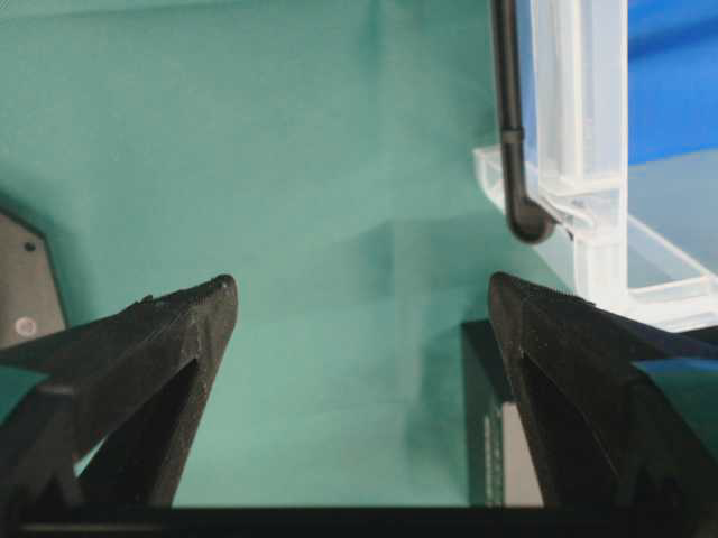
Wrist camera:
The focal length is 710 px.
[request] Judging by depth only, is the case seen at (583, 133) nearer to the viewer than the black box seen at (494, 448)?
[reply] Yes
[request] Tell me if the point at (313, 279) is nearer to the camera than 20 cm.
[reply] No
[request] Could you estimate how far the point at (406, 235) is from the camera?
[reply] 39.9 cm
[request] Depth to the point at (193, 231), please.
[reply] 38.3 cm
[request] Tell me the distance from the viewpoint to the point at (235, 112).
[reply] 36.2 cm
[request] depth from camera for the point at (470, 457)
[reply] 44.9 cm
